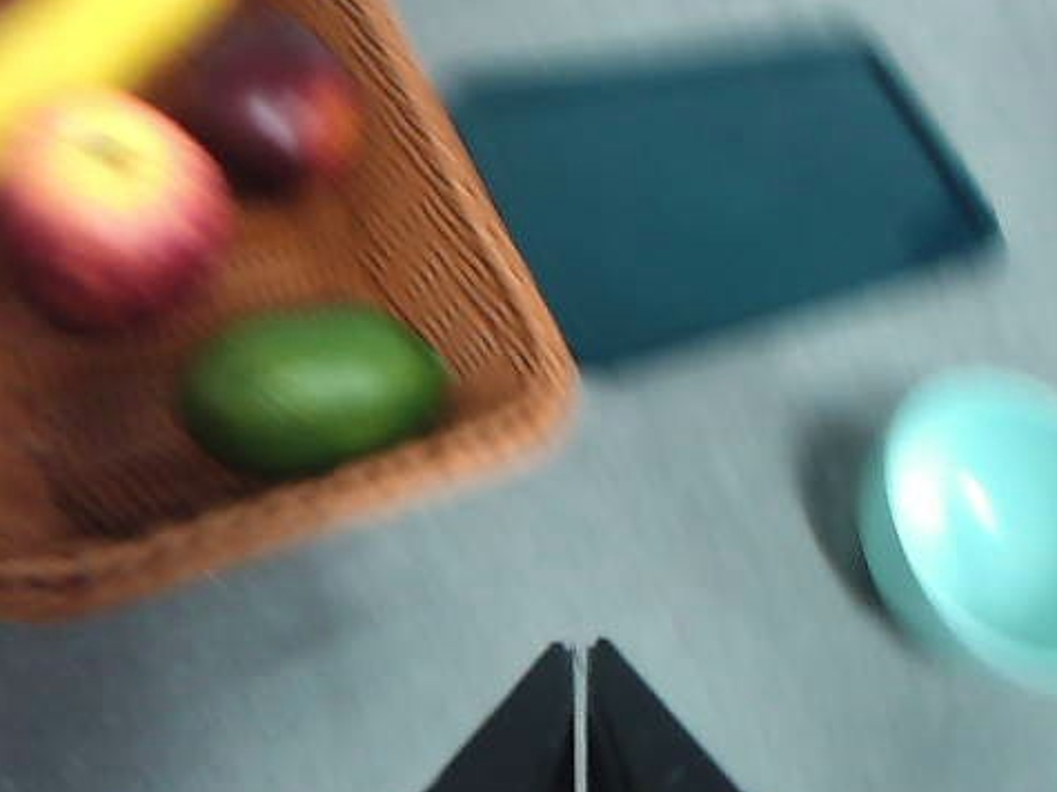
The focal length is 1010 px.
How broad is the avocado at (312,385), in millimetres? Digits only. 54
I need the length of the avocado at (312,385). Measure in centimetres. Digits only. 8.2
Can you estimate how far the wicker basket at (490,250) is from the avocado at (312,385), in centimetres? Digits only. 8.4
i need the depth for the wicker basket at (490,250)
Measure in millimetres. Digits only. 361
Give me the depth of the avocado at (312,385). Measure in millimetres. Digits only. 319
